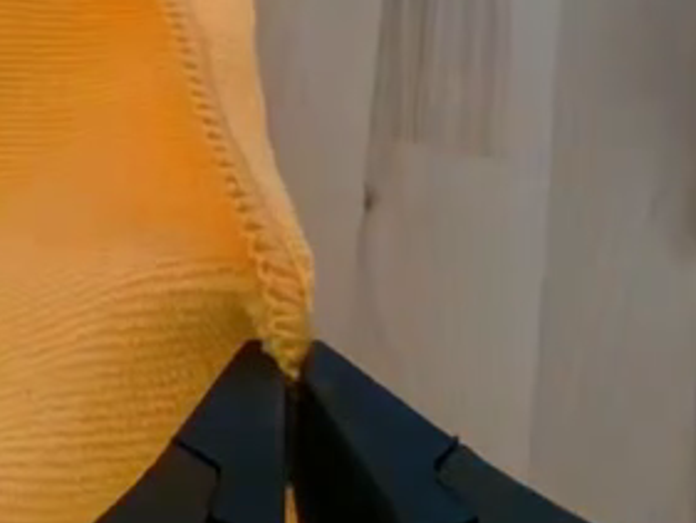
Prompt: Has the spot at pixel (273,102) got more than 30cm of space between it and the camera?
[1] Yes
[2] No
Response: 2

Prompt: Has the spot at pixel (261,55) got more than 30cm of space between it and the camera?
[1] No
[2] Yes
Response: 1

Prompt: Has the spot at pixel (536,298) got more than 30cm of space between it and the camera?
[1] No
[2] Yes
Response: 1

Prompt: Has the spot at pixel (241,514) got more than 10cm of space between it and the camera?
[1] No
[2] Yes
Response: 1

